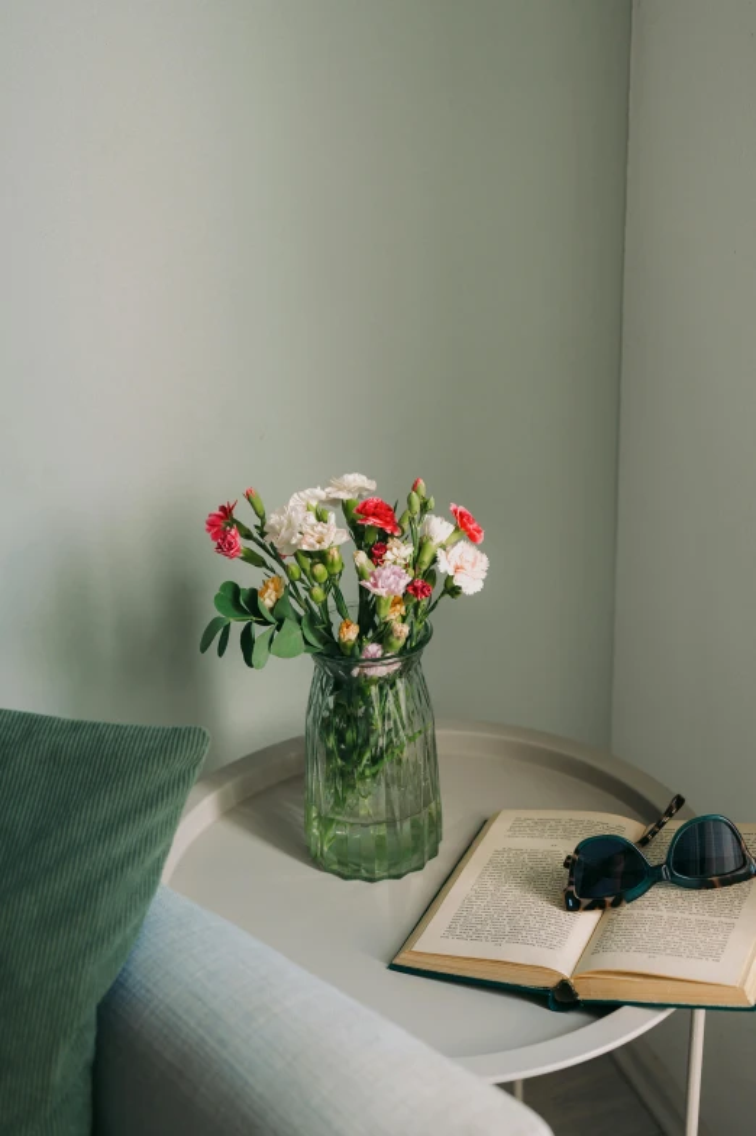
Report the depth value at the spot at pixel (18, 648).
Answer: about 1.35 m
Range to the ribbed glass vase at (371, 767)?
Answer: about 1.22 m
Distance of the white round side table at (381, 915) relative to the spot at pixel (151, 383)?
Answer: about 0.47 m
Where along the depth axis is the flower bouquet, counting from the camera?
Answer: about 1.20 m
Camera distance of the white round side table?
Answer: about 1.21 m
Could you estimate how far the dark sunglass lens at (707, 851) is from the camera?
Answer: about 1.17 m
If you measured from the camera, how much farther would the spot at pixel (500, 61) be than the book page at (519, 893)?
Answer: about 0.22 m
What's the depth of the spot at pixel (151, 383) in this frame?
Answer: about 1.34 m
